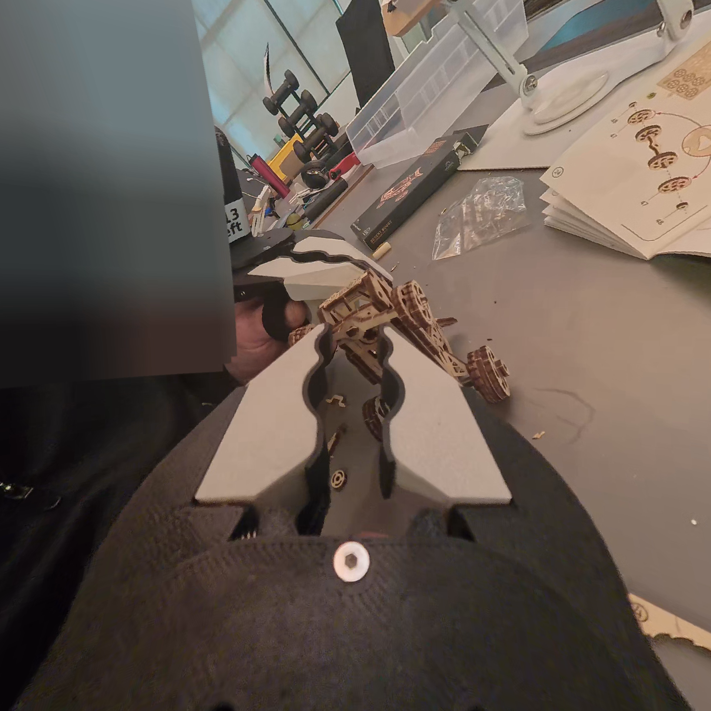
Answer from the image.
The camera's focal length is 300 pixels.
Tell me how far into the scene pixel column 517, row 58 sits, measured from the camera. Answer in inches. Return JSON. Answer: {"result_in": 19.4}
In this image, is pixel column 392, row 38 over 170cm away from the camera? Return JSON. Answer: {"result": true}
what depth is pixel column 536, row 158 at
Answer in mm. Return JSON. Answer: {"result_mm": 291}
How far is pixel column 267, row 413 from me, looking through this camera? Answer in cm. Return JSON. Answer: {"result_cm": 8.3}
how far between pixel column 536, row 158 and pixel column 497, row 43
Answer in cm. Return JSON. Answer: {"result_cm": 14.8}
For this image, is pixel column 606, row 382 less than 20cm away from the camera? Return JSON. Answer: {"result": true}
